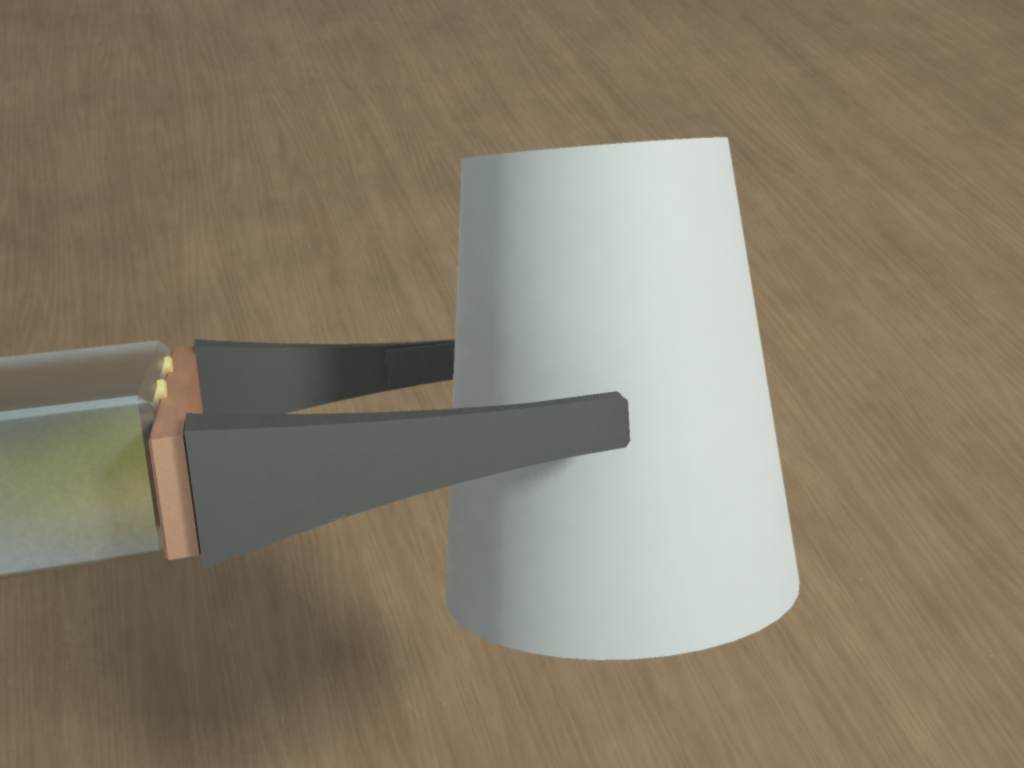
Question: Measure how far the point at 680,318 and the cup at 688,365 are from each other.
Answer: 10 millimetres

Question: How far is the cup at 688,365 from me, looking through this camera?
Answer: 222 millimetres

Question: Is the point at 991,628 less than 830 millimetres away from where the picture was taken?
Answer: yes

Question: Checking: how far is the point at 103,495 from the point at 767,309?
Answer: 466 millimetres

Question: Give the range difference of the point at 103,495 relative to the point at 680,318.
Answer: -32 millimetres

